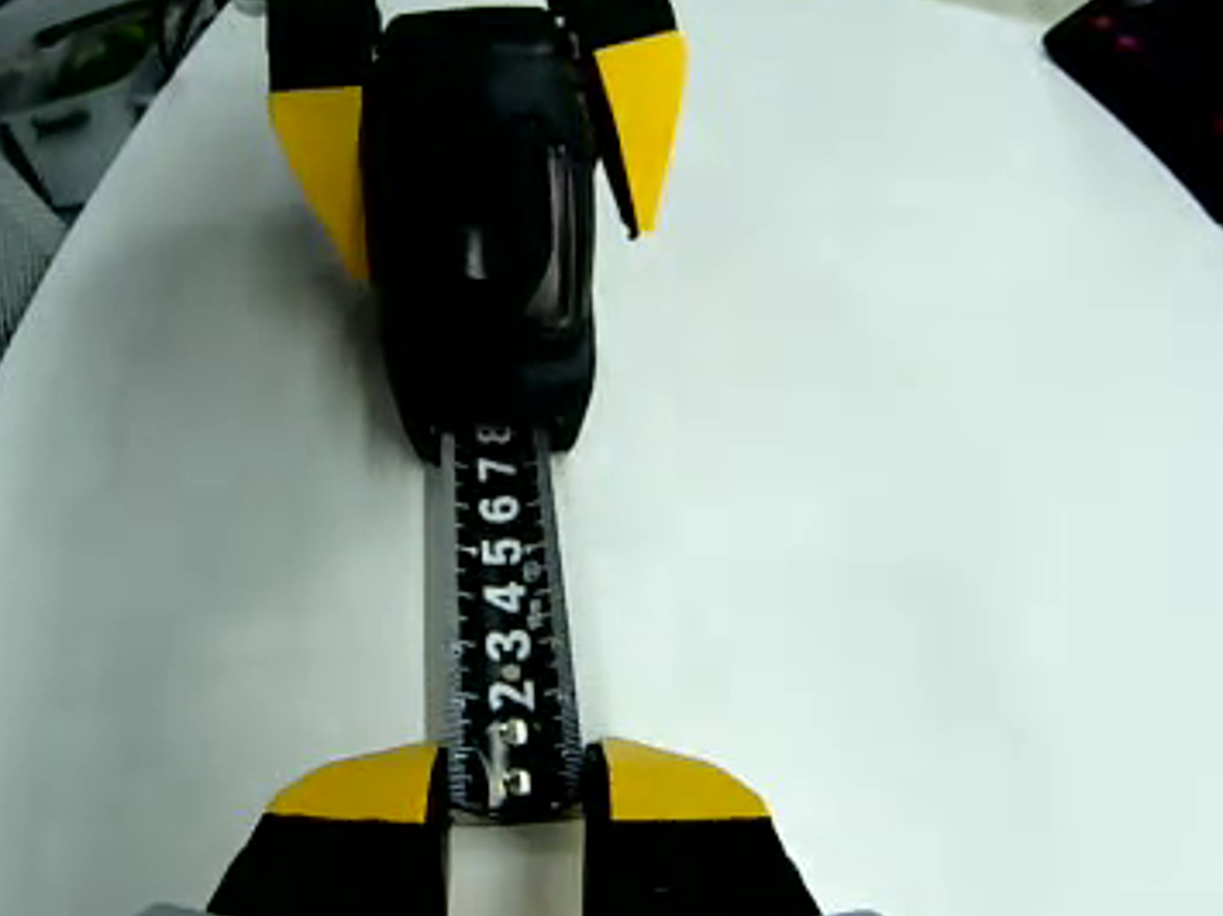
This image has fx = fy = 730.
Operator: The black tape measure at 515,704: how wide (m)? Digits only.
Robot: 0.021
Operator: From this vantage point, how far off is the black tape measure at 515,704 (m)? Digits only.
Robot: 0.121
